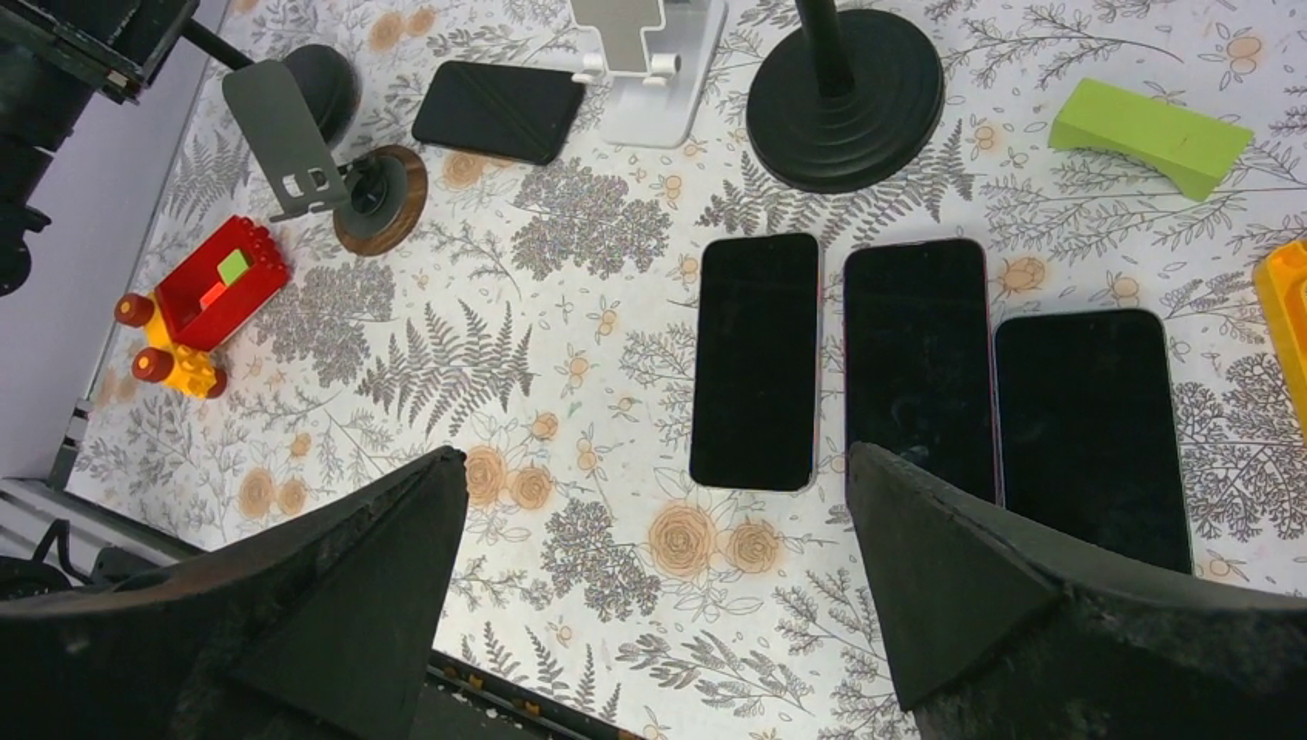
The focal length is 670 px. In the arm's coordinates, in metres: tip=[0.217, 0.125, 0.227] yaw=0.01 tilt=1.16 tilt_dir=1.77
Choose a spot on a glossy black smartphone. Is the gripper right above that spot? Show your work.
Glossy black smartphone: at (760, 292)
Spot straight below the gripper: (830, 506)
Error right in the image: about -0.031 m
Error up in the image: about 0.120 m
Image right, in the arm's axes = (cos(yaw), sin(yaw)) = (cos(0.01), sin(0.01)) = (1.000, 0.010)
Image up, in the arm's axes = (-sin(yaw), cos(yaw)) = (-0.010, 1.000)
Move = error right * image right + error up * image up = -0.031 * (1.000, 0.010) + 0.120 * (-0.010, 1.000) = (-0.032, 0.120) m
New position = tip + move = (0.217, 0.125) + (-0.032, 0.120) = (0.185, 0.245) m
Distance to move = sqrt((-0.032)^2 + 0.120^2) = 0.124 m
Lined up (within 0.02 m)? 0.124 >= 0.02, so no
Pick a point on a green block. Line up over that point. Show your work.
Green block: at (1178, 139)
Spot straight below the gripper: (830, 506)
Error right in the image: about 0.171 m
Error up in the image: about 0.158 m
Image right, in the arm's axes = (cos(yaw), sin(yaw)) = (cos(0.01), sin(0.01)) = (1.000, 0.010)
Image up, in the arm's axes = (-sin(yaw), cos(yaw)) = (-0.010, 1.000)
Move = error right * image right + error up * image up = 0.171 * (1.000, 0.010) + 0.158 * (-0.010, 1.000) = (0.169, 0.160) m
New position = tip + move = (0.217, 0.125) + (0.169, 0.160) = (0.386, 0.285) m
Distance to move = sqrt(0.169^2 + 0.160^2) = 0.233 m
Lined up before the move (within 0.02 m)? 0.233 >= 0.02, so no
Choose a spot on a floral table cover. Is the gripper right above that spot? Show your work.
Floral table cover: at (660, 597)
Spot straight below the gripper: (830, 506)
Error right in the image: about -0.097 m
Error up in the image: about -0.049 m
Image right, in the arm's axes = (cos(yaw), sin(yaw)) = (cos(0.01), sin(0.01)) = (1.000, 0.010)
Image up, in the arm's axes = (-sin(yaw), cos(yaw)) = (-0.010, 1.000)
Move = error right * image right + error up * image up = -0.097 * (1.000, 0.010) + (-0.049) * (-0.010, 1.000) = (-0.097, -0.050) m
New position = tip + move = (0.217, 0.125) + (-0.097, -0.050) = (0.120, 0.075) m
Distance to move = sqrt((-0.097)^2 + (-0.050)^2) = 0.109 m
Lined up (within 0.02 m)? 0.109 >= 0.02, so no
